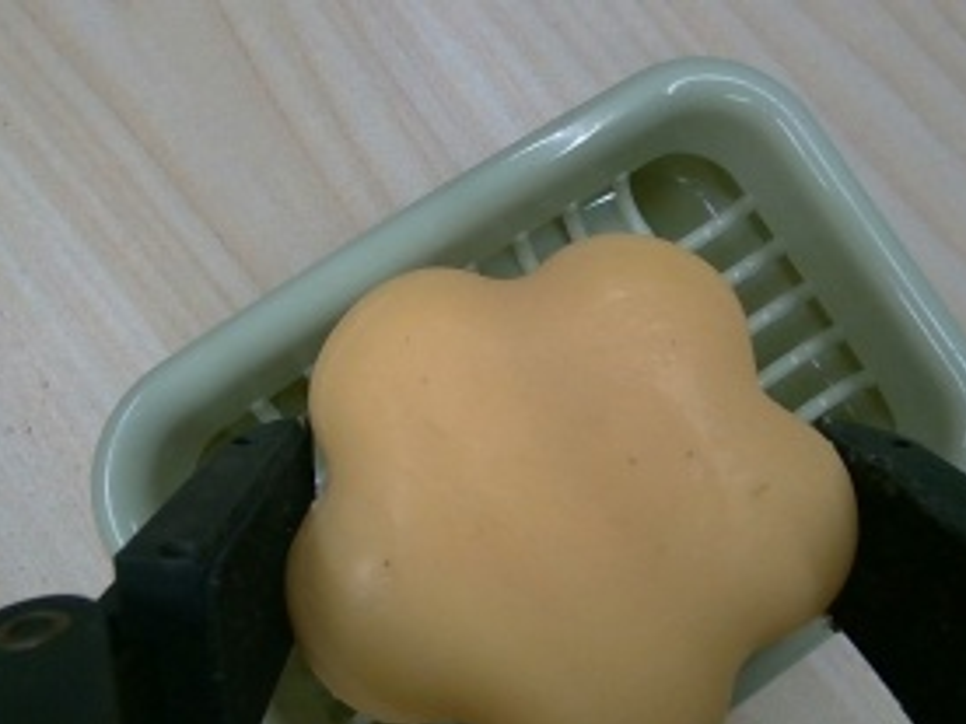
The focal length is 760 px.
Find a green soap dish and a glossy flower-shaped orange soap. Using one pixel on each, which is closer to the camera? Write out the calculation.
Green soap dish: pixel (691, 159), depth ~ 12.9 cm
Glossy flower-shaped orange soap: pixel (579, 533), depth ~ 7.4 cm
Depths: 7.4 < 12.9
Closer: glossy flower-shaped orange soap
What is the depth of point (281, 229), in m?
0.142
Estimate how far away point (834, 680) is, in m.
0.141
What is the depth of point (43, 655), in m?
0.060
